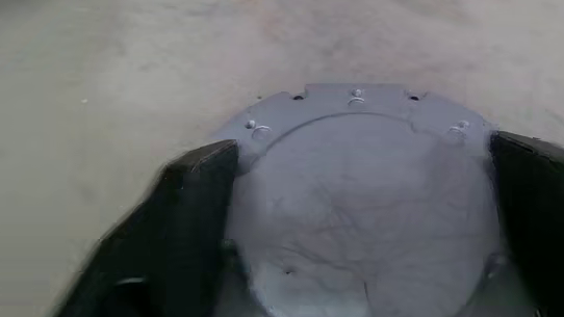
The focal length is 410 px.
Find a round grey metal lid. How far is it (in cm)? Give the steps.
Location: (364, 229)
Opposite edges: (226, 232), (494, 209)
Size in the image = √((494 − 226)² + (232 − 209)²) = 269 px
Physical size ≈ 5.8 cm
Distance from the camera = focal length × physical size / size in the image = 410 × 5.8 / 269 = 8.8 cm
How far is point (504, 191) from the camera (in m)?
0.09
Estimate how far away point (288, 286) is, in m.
0.08
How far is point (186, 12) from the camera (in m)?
0.18
